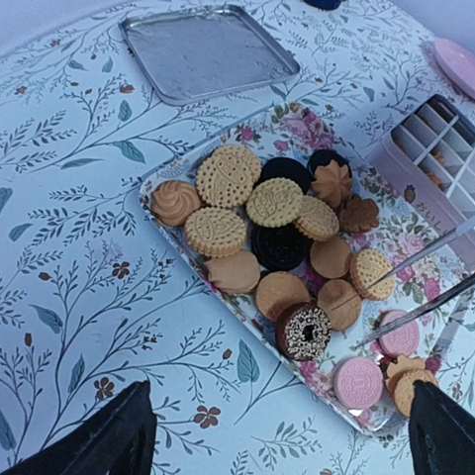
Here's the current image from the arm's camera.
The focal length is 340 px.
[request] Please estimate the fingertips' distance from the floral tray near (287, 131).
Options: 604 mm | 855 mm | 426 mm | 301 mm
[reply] 301 mm
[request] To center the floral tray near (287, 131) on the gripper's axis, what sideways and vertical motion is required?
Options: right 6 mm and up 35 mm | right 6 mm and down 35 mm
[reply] right 6 mm and up 35 mm
